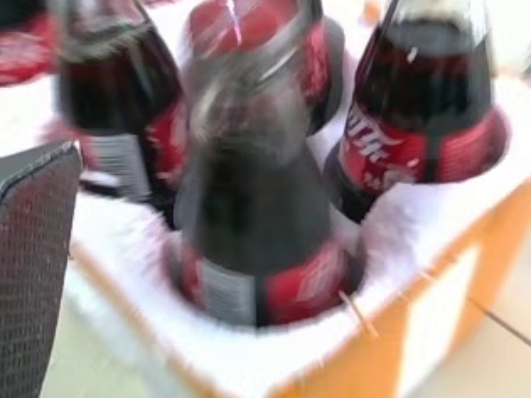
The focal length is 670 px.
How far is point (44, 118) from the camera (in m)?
0.268
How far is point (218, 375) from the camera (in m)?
0.180
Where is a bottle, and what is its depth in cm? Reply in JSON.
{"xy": [422, 127], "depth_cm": 22.2}
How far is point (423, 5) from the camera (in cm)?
20.5
